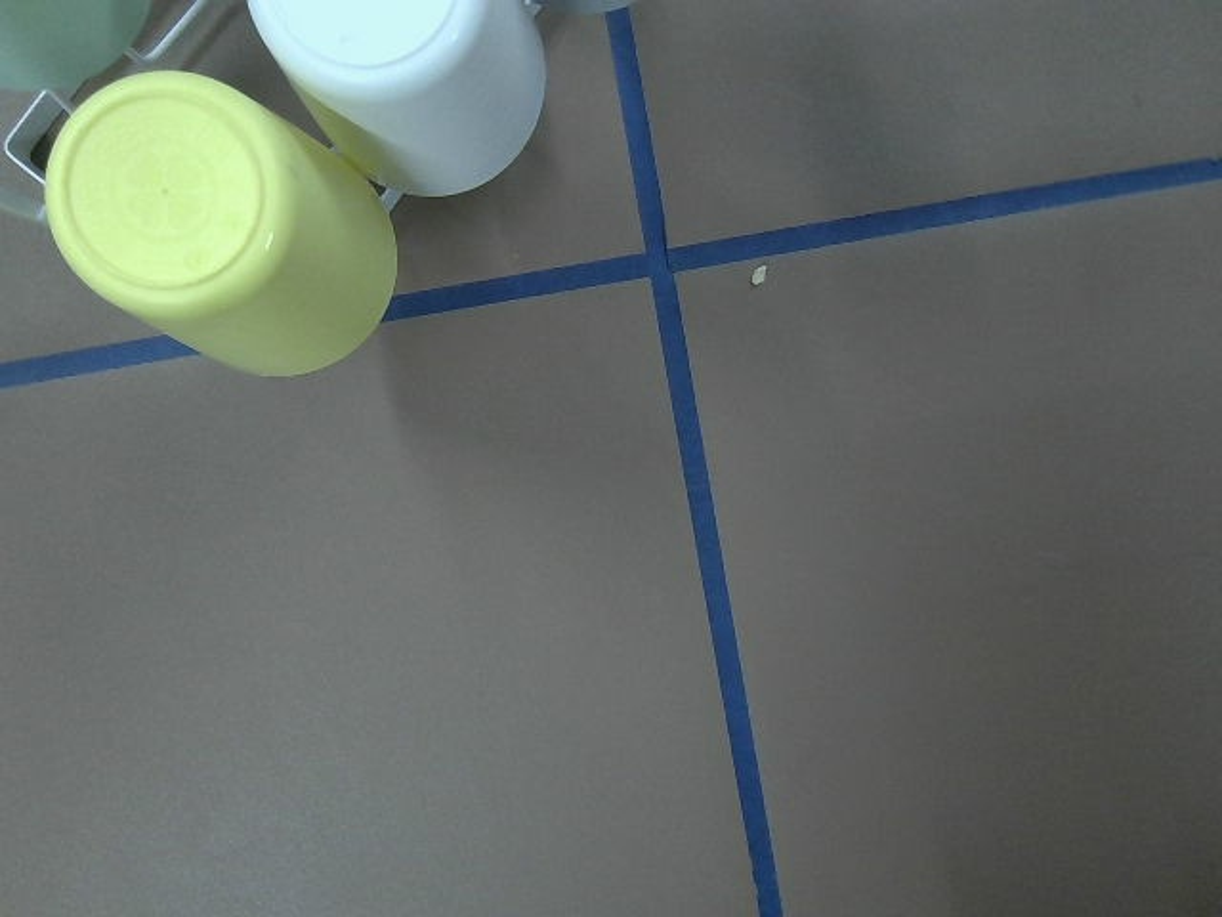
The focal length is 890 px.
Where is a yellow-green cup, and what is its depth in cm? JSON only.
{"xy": [201, 214], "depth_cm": 20.3}
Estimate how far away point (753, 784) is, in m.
0.372
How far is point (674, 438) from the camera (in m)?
0.366
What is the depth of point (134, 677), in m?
0.365
